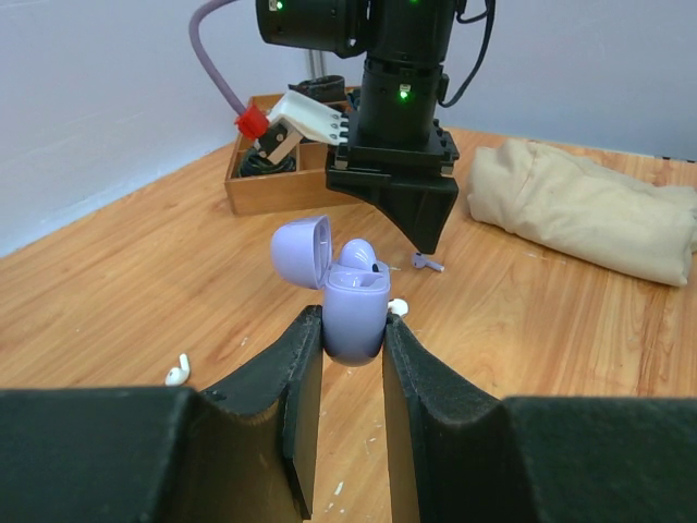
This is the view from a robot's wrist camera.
[request] By what amount is the spot at pixel (490, 367) deeper than the spot at pixel (438, 384)? Round it. Don't use digits.
[reply] Nine inches.
[request] Along the viewing direction, how far away is the spot at pixel (222, 276)? Round it. Don't use digits.
[reply] Seventeen inches.
[request] How far into the scene is the spot at pixel (599, 39), counting from the camera? Round it. Don't use digits.
[reply] Twenty-four inches.
[request] How far off is the spot at pixel (2, 193) from whoever took this picture? Round it. Don't use digits.
[reply] Twenty inches.
[request] In the actual world, the spot at pixel (438, 384) is how far from the spot at pixel (2, 193)? Round it. Don't use digits.
[reply] Twenty-four inches.
[request] Report the depth value at the spot at pixel (273, 335). Round it. Don't use digits.
[reply] Fourteen inches.
[request] distance from camera to the spot at pixel (398, 290)? Round it. Don't use digits.
[reply] Sixteen inches.
